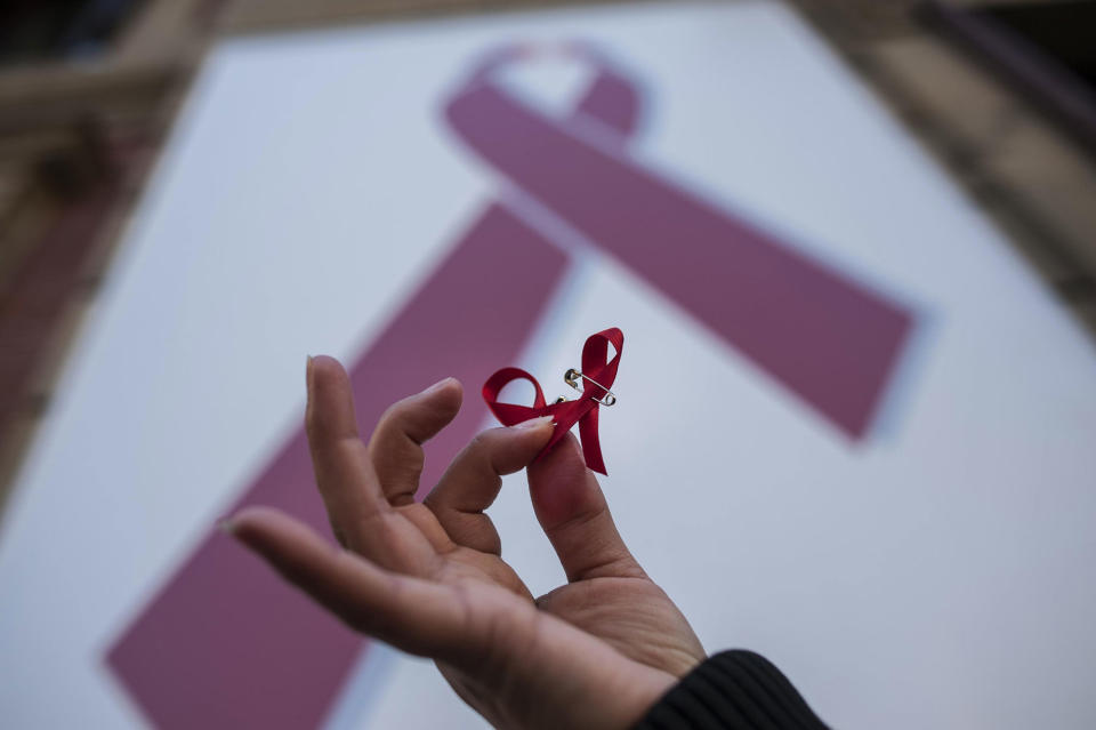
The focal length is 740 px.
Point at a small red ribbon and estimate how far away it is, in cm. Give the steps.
Location: (565, 409)
Endpoints: (504, 425), (615, 374)
Size in pixels = √((615 - 504)² + (425 - 374)²) = 122 px
Physical size ≈ 4.0 cm
Distance from the camera = focal length × physical size / size in pixels = 740 × 4.0 / 122 = 24.3 cm
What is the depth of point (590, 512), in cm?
23.9
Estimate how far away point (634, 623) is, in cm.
22.4
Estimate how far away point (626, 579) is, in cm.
23.5
